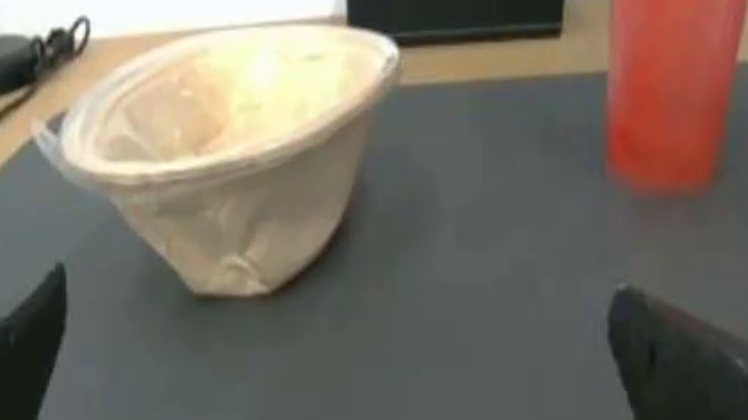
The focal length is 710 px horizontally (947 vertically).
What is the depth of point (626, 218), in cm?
35.5
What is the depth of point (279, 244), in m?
0.315
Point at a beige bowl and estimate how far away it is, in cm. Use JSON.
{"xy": [275, 166], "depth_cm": 27.8}
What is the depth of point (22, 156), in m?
0.530
